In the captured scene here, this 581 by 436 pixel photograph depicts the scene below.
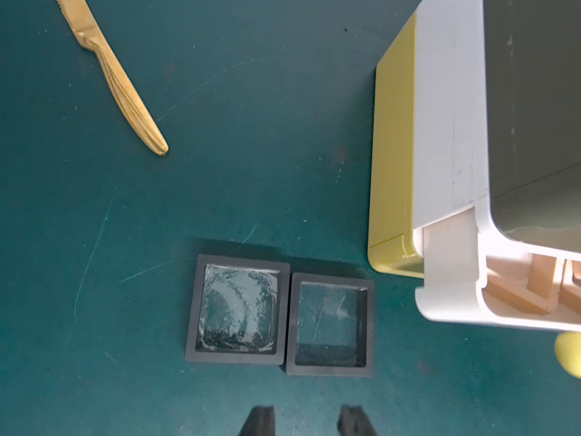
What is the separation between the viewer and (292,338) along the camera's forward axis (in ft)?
0.856

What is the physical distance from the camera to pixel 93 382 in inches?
9.54

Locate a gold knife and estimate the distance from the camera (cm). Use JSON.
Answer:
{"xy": [97, 37], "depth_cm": 29.5}

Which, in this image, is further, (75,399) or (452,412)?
(452,412)

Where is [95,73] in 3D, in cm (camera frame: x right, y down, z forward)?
(-15.1, -10.5, 29.2)

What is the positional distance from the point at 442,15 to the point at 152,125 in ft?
0.736

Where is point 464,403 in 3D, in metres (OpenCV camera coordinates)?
(0.149, 0.148, 0.290)

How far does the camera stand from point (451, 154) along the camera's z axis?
210 millimetres

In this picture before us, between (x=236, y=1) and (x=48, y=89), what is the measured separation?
0.171m

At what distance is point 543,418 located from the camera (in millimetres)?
302

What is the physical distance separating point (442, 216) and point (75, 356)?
0.826ft

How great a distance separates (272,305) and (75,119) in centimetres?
19.7

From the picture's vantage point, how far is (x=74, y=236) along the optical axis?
261mm

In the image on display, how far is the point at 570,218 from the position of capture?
0.453 feet

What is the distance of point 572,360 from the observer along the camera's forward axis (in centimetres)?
24.9

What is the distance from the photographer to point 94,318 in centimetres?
25.1

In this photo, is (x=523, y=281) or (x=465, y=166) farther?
(x=523, y=281)

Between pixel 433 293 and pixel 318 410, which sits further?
pixel 318 410
